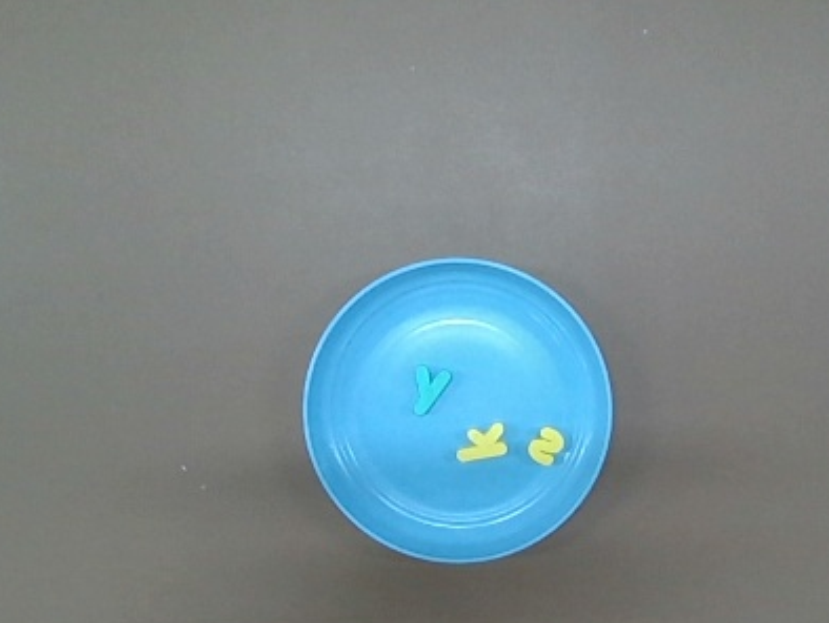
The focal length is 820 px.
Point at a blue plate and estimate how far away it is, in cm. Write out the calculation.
Position in the image: (451, 348)
Edges: (304, 410), (611, 410)
Size in pixels = 611 - 304 = 307 px
Real size ≈ 19.6 cm
Depth = focal length · real size / size in pixels = 820 · 19.6 / 307 = 52.4 cm
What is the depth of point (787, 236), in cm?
53.5
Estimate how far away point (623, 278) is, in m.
0.54
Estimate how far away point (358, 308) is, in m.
0.52
